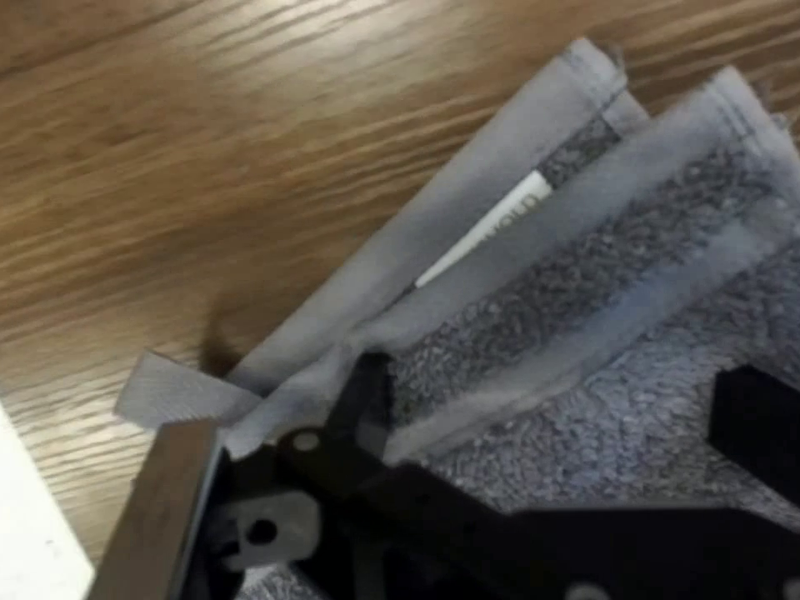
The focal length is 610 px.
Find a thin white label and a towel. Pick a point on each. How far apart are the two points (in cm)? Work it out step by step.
Thin white label: pixel (529, 192), depth ≈ 14.1 cm
Towel: pixel (677, 272), depth ≈ 14.2 cm
Gap in the image plane ≈ 3.9 cm
Depth gap = 14.2 - 14.1 = 0.1 cm
Straight-line distance = √(gap in the image plane² + depth gap²) = √(3.9² + 0.1²) = 3.9 cm
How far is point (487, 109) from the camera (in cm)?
13.9
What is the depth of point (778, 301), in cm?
14.3
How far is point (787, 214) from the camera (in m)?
0.14
